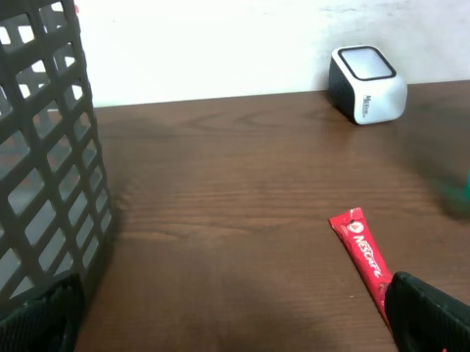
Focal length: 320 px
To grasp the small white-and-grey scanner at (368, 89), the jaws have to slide right.
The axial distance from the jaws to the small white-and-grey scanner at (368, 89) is 0.393 m.
